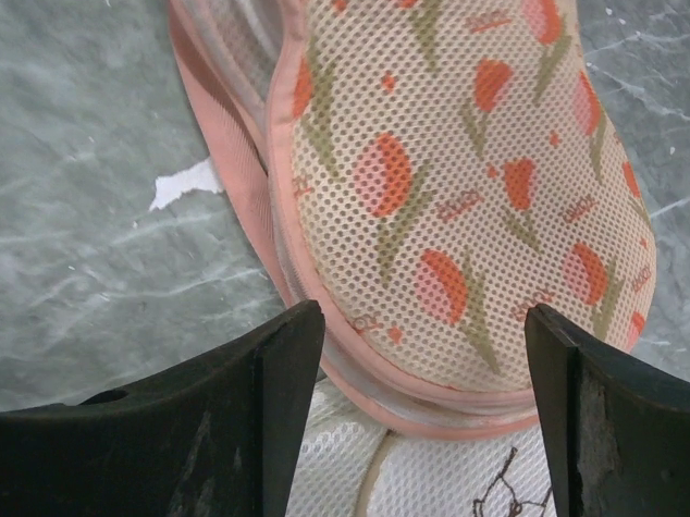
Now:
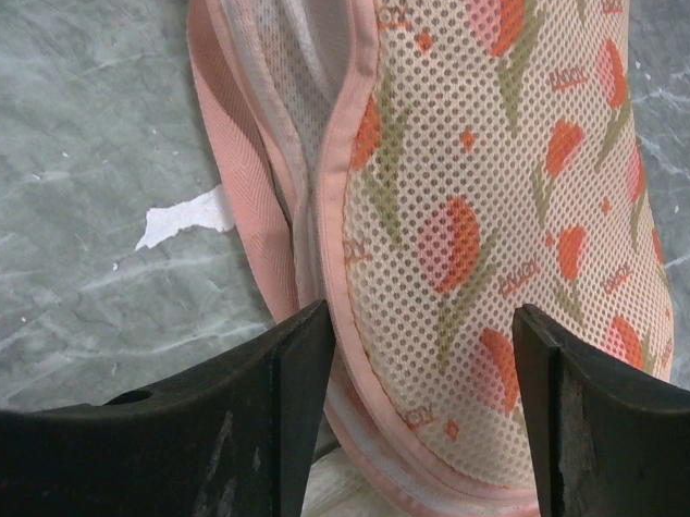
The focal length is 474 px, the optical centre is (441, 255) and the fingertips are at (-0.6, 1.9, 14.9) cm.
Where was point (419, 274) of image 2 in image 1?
[357, 202]
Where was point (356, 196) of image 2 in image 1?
[297, 141]
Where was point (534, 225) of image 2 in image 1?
[472, 157]
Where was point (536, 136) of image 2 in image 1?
[458, 75]
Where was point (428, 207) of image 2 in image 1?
[359, 144]
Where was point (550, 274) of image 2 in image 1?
[497, 204]
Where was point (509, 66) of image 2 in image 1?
[422, 15]
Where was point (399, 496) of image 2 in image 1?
[371, 406]
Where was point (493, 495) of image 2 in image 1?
[441, 395]
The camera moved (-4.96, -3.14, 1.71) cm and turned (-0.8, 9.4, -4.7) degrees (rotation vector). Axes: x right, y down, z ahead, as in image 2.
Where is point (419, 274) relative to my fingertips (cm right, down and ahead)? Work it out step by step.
Match in image 1: (357, 202)
Lens distortion: small
Corrected for the turn = (357, 202) rotated by (0.8, -9.4, 4.7) degrees = (279, 183)
Shift in x = 279 - 419 = -140 px
Pixels from centre = 279 - 441 = -162 px
Depth = (focal length · move right - pixels from centre · move ahead) / shift = (474 · (-4.96) - (-162) · 1.71) / (-140) = (-2351.04 - (-277.02)) / (-140) = -2074.02 / (-140) = 14.8 cm
Right of the camera = (x - centre x) · depth / focal length = (419 - 441) · 14.8 / 474 = -0.7 cm
Down from the camera = (y - centre y) · depth / focal length = (274 - 255) · 14.8 / 474 = 0.6 cm
Offset = (right, down, depth) - fingertips = (-0.7, 0.6, 14.8) - (-0.6, 1.9, 14.9) = (-0.1, -1.3, -0.1) cm
Between the fingers? maybe
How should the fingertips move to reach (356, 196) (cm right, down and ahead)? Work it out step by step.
Match in image 1: (297, 141)
Lens distortion: small
Corrected for the turn = (297, 141) rotated by (0.8, -9.4, 4.7) degrees = (217, 111)
Shift in x = 217 - 356 = -139 px
Pixels from centre = 217 - 441 = -224 px
Depth = (focal length · move right - pixels from centre · move ahead) / shift = (474 · (-4.96) - (-224) · 1.71) / (-139) = (-2351.04 - (-383.04)) / (-139) = -1968 / (-139) = 14.2 cm
Right of the camera = (x - centre x) · depth / focal length = (356 - 441) · 14.2 / 474 = -2.5 cm
Down from the camera = (y - centre y) · depth / focal length = (196 - 255) · 14.2 / 474 = -1.8 cm
Offset = (right, down, depth) - fingertips = (-2.5, -1.8, 14.2) - (-0.6, 1.9, 14.9) = (-1.9, -3.7, -0.7) cm
Between the fingers? no
